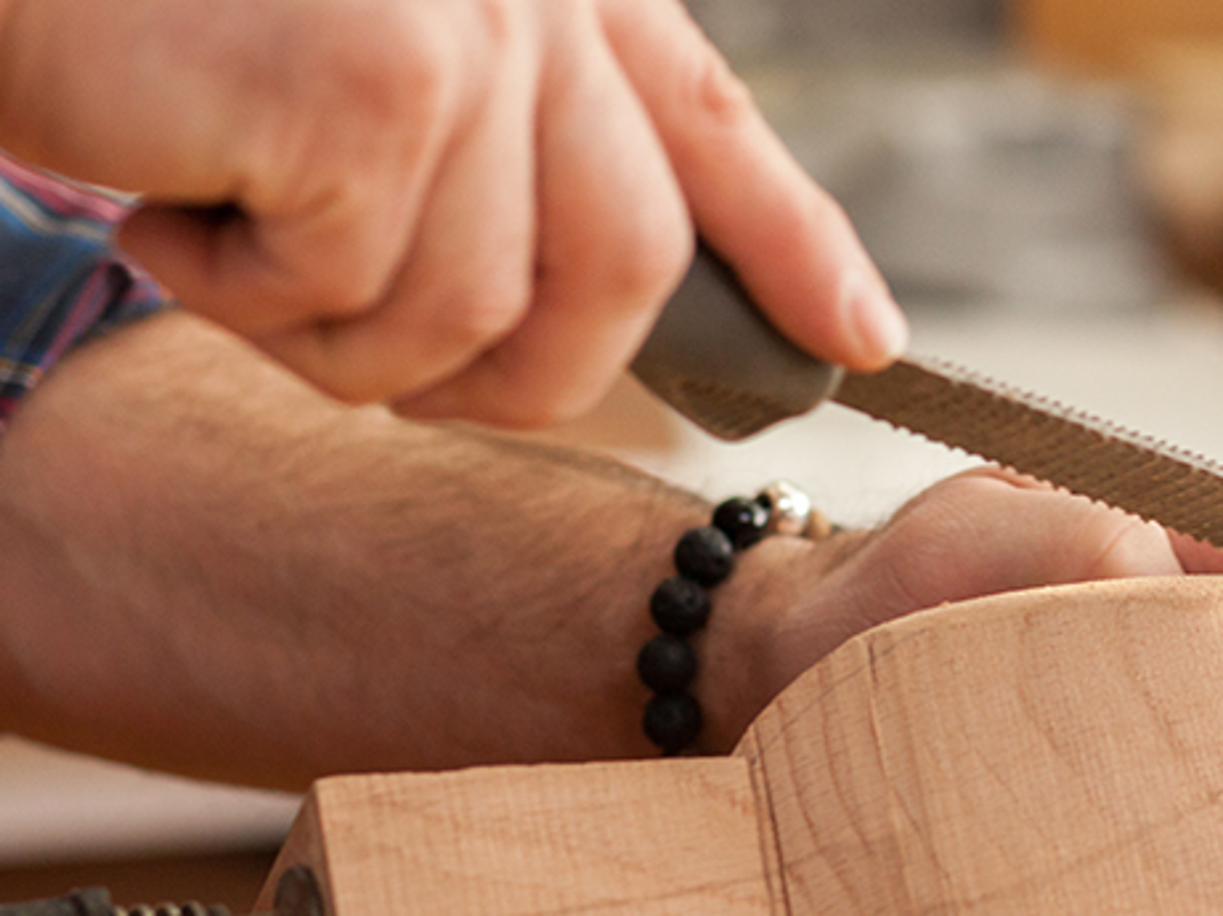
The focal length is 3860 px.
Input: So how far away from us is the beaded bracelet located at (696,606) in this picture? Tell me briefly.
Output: The camera is separated from the beaded bracelet located at (696,606) by 903mm.
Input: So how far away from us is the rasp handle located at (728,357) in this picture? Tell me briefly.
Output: The camera is separated from the rasp handle located at (728,357) by 909mm.
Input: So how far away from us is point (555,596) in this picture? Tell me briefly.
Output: The camera is separated from point (555,596) by 939mm.
